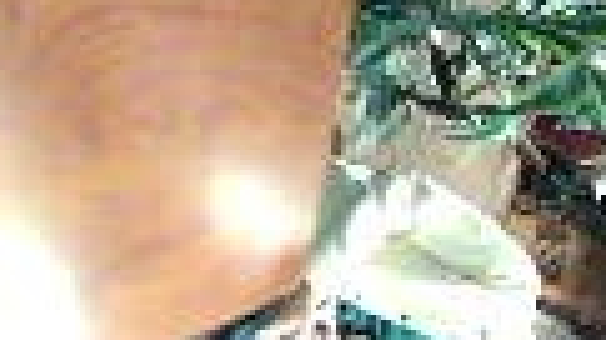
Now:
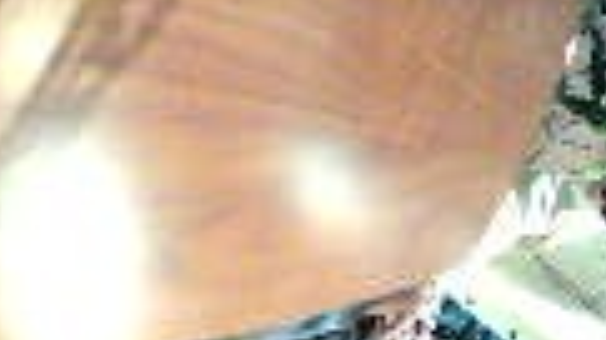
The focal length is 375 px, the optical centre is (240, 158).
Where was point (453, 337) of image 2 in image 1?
[360, 332]
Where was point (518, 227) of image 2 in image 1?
[381, 226]
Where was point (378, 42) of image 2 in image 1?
[117, 190]
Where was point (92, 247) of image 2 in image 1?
out of view
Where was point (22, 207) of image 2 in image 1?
out of view
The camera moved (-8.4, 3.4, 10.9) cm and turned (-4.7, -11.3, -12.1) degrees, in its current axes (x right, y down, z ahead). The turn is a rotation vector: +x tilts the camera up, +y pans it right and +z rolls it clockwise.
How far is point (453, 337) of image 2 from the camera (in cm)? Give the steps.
Same point in image 1: (360, 332)
Lens distortion: too large to triangulate
Estimated depth ~ 63.9 cm
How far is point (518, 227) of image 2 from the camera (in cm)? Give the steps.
Same point in image 1: (381, 226)
Lens distortion: too large to triangulate
Estimated depth ~ 54.1 cm
